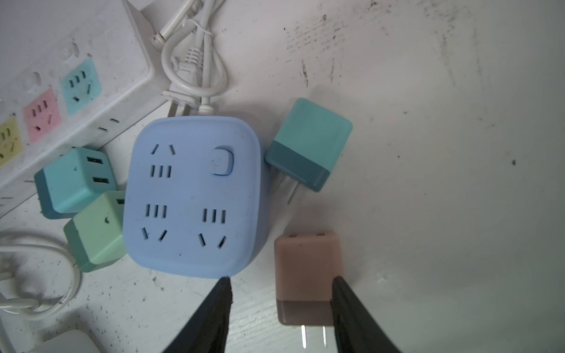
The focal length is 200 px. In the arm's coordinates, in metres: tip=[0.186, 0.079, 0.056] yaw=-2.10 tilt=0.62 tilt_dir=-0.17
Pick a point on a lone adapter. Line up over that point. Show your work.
Lone adapter: at (308, 143)
Going straight down, the gripper lands at: (288, 271)
Offset right in the picture ≈ 0.013 m
Offset up in the picture ≈ 0.070 m
Picture right, in the arm's axes = (cos(yaw), sin(yaw)) = (cos(-2.10), sin(-2.10)) = (-0.505, -0.863)
Picture up, in the arm's axes = (-sin(yaw), cos(yaw)) = (0.863, -0.505)
Move = offset right × picture right + offset up × picture up = 0.013 × (-0.505, -0.863) + 0.070 × (0.863, -0.505) = (0.054, -0.047) m
New position = tip + move = (0.186, 0.079) + (0.054, -0.047) = (0.240, 0.032) m
Distance to move = √(0.054² + (-0.047)²) = 0.072 m
Lined up before the move (within 0.02 m)? 0.072 ≥ 0.02, so no
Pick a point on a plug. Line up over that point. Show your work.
Plug: at (305, 268)
Going straight down, the gripper lands at: (288, 271)
Offset right in the picture ≈ 0.011 m
Offset up in the picture ≈ 0.002 m
Picture right, in the arm's axes = (cos(yaw), sin(yaw)) = (cos(-2.10), sin(-2.10)) = (-0.505, -0.863)
Picture up, in the arm's axes = (-sin(yaw), cos(yaw)) = (0.863, -0.505)
Move = offset right × picture right + offset up × picture up = 0.011 × (-0.505, -0.863) + 0.002 × (0.863, -0.505) = (-0.004, -0.011) m
New position = tip + move = (0.186, 0.079) + (-0.004, -0.011) = (0.182, 0.068) m
Distance to move = √((-0.004)² + (-0.011)²) = 0.012 m
Lined up before the move (within 0.02 m)? 0.012 < 0.02, so yes
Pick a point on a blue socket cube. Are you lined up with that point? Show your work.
Blue socket cube: at (193, 199)
Going straight down, the gripper lands at: (288, 271)
Offset right in the picture ≈ -0.061 m
Offset up in the picture ≈ 0.039 m
Picture right, in the arm's axes = (cos(yaw), sin(yaw)) = (cos(-2.10), sin(-2.10)) = (-0.505, -0.863)
Picture up, in the arm's axes = (-sin(yaw), cos(yaw)) = (0.863, -0.505)
Move = offset right × picture right + offset up × picture up = -0.061 × (-0.505, -0.863) + 0.039 × (0.863, -0.505) = (0.064, 0.033) m
New position = tip + move = (0.186, 0.079) + (0.064, 0.033) = (0.250, 0.112) m
Distance to move = √(0.064² + 0.033²) = 0.072 m
Lined up (within 0.02 m)? 0.072 ≥ 0.02, so no
